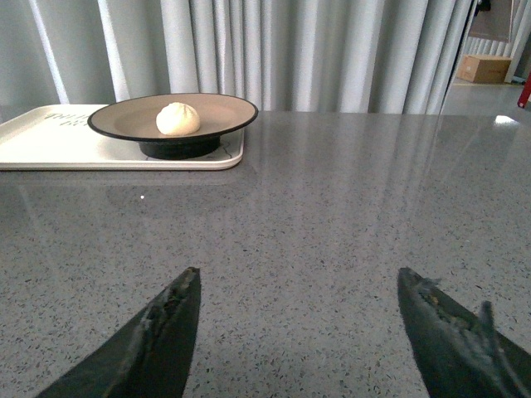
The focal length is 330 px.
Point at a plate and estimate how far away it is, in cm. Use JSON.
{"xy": [225, 111], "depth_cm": 51.1}
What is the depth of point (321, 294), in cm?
23.8
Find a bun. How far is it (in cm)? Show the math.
Pixel: (177, 118)
Opposite edges: (156, 118), (199, 118)
Apparent size = 199 - 156 = 43 px
Actual size: about 5.7 cm
Distance = focal length * actual size / apparent size = 330 * 5.7 / 43 = 43.7 cm
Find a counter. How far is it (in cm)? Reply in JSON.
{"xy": [332, 224], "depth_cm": 31.9}
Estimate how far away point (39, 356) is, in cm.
19.4
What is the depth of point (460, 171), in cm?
43.4
